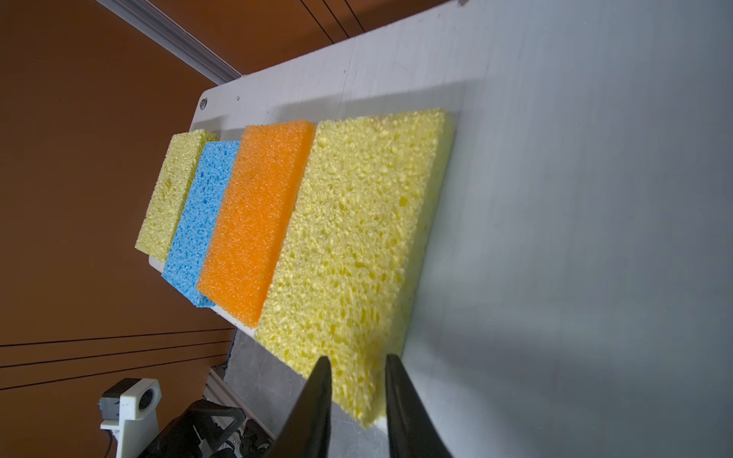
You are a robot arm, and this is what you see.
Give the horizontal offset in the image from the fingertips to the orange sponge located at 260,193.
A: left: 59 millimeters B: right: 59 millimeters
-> A
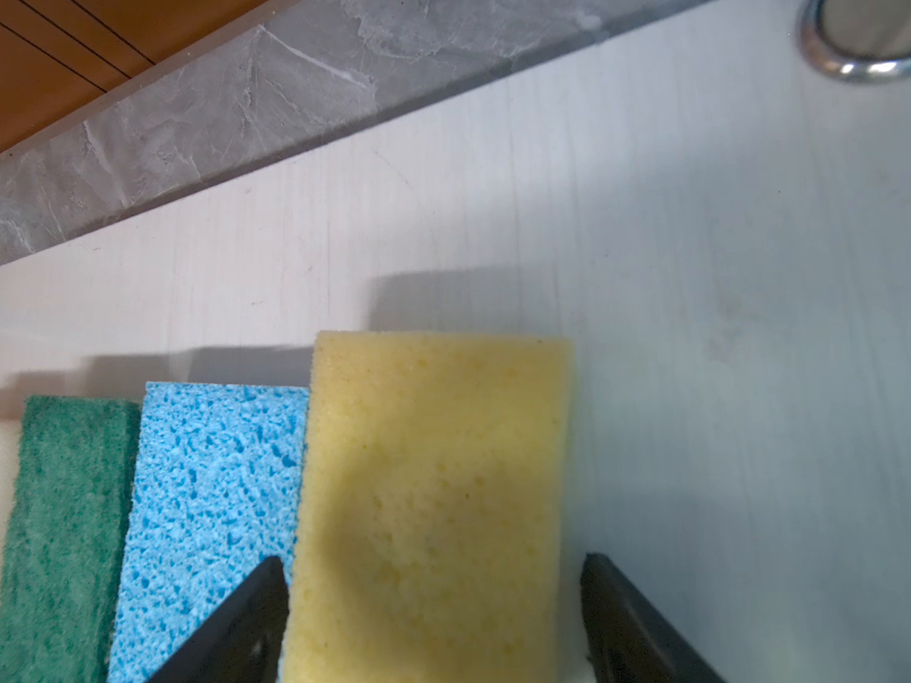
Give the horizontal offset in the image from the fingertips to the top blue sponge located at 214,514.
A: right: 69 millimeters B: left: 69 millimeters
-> B
